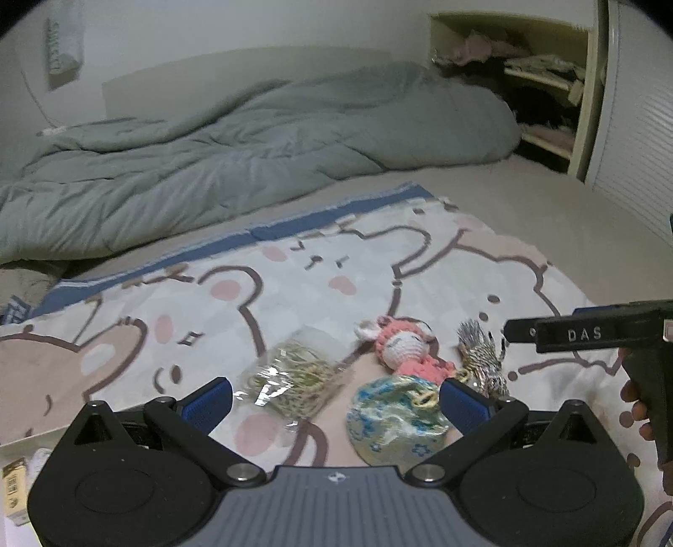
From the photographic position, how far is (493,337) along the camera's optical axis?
36.0 centimetres

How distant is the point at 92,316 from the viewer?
0.39 metres

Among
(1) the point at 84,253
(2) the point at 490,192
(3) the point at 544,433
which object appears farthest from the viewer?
(2) the point at 490,192

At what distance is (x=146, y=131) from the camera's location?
685mm

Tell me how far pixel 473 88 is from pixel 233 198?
1.00 meters

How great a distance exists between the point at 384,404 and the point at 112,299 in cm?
43.0

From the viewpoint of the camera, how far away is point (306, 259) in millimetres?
486

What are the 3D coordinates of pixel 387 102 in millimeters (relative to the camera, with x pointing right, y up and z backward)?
(175, 701, -903)

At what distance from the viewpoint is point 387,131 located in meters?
0.77

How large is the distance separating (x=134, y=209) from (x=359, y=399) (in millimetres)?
581

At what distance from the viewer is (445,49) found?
3.334ft

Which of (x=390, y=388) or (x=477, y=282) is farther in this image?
(x=477, y=282)

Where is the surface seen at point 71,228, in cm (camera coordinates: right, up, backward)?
(-52.3, 15.5, -44.4)

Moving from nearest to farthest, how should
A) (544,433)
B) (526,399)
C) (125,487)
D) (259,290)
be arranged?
(125,487), (544,433), (526,399), (259,290)

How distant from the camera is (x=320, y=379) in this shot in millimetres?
304

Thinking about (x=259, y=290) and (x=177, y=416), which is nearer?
(x=177, y=416)

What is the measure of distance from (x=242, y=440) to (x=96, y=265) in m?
0.55

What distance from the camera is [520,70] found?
2.626 ft

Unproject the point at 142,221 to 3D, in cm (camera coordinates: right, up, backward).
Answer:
(-39.6, 17.6, -53.9)

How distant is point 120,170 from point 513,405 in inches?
32.75

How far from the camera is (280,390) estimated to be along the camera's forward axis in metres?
0.29

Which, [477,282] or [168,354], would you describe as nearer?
[168,354]
